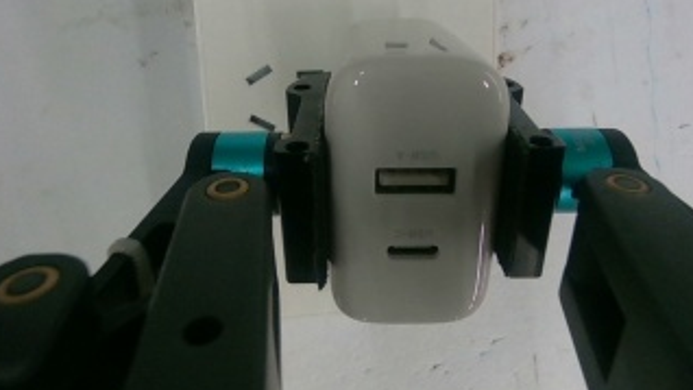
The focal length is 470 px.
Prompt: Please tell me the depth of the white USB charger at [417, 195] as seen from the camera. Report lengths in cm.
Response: The white USB charger at [417, 195] sits about 8.8 cm away.

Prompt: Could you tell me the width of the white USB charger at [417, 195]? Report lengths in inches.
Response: Probably around 1.2 in.

